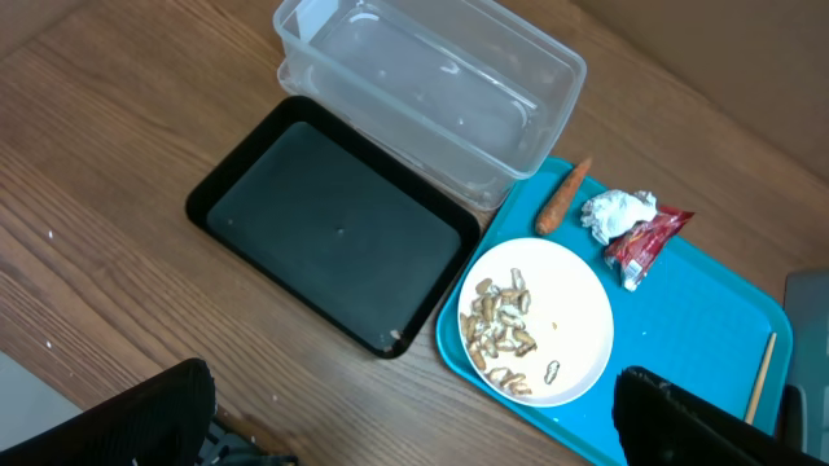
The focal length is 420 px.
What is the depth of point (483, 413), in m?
0.45
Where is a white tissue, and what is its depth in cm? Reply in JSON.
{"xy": [614, 211], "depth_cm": 51.1}
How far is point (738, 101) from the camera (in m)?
0.63
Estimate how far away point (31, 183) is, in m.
0.43
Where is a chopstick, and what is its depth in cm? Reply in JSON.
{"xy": [772, 338], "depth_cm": 54.5}
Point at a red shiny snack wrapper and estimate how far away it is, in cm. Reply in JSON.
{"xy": [635, 250], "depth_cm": 51.4}
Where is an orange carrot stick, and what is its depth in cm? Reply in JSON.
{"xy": [551, 218], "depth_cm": 50.5}
